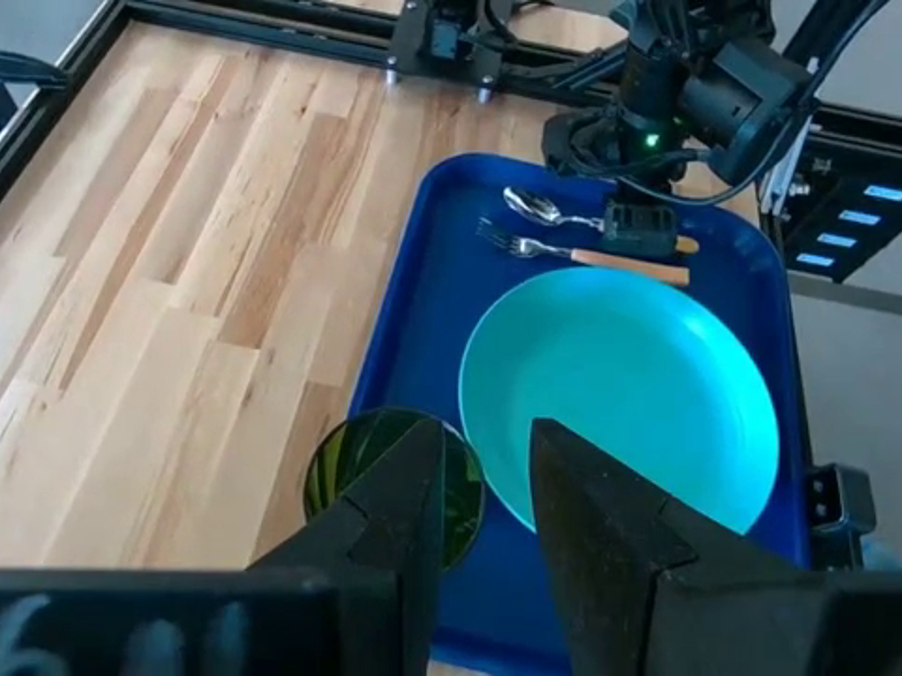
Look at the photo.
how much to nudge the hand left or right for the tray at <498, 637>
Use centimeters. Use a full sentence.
Relative to the jaws, the side-to-side position of the tray at <498, 637> is 3.1 cm right.
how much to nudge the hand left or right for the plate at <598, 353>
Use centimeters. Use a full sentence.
Relative to the jaws, the side-to-side position of the plate at <598, 353> is 12.9 cm right.
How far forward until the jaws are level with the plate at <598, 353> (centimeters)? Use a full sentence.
Ignoring sideways offset, the plate at <598, 353> is ahead of the fingertips along the gripper's axis by 40.3 cm.
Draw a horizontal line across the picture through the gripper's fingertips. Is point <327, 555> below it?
Yes.
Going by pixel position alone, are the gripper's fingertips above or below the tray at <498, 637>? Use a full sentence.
The gripper's fingertips appear above the tray at <498, 637> in the image.
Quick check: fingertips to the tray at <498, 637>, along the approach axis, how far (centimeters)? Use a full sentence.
The along-axis distance from the fingertips to the tray at <498, 637> works out to 22.9 cm.
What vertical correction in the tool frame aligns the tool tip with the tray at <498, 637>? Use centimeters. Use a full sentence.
The gripper's vertical error to the tray at <498, 637>, expressed in its own frame, is 28.1 cm down.
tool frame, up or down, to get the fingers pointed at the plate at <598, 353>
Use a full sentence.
In the gripper frame, pointing straight at the plate at <598, 353> requires the gripper to move down.
